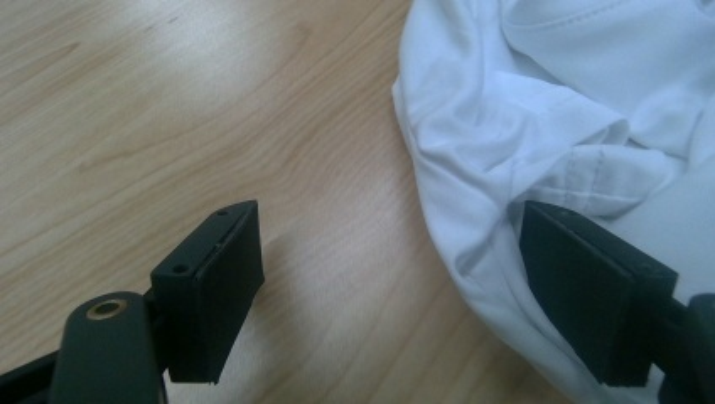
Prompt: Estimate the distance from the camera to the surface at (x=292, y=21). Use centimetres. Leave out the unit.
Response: 14.9

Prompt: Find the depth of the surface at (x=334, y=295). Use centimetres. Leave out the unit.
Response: 10.4

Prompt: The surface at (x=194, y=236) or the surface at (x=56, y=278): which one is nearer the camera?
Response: surface at (x=194, y=236)

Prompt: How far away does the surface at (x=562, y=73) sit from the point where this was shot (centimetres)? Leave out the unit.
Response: 11.4

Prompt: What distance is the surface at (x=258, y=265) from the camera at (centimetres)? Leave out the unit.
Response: 10.7

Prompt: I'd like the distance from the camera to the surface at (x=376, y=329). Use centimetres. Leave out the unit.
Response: 10.0

